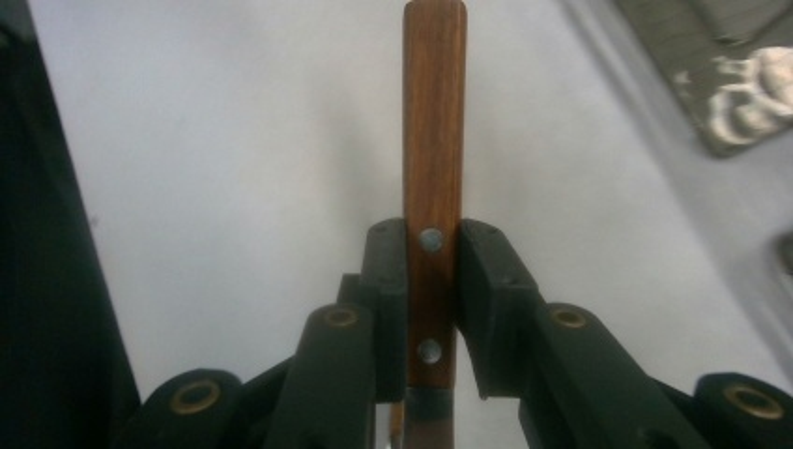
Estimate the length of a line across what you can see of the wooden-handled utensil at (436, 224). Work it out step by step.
True span ~ 1.2 cm
Edges: (404, 223), (458, 225)
Span in pixels = sqrt((458 - 404)**2 + (225 - 223)**2) = 54 px
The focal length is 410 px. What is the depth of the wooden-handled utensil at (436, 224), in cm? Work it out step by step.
Depth = focal length * true span / span in pixels = 410 * 1.2 / 54 = 9.1 cm
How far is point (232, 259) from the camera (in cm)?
15.1
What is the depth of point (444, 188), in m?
0.086
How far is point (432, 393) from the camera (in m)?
0.091
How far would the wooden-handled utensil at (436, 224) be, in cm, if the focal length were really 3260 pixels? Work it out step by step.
Depth = focal length * true span / span in pixels = 3260 * 1.2 / 54 = 72.4 cm
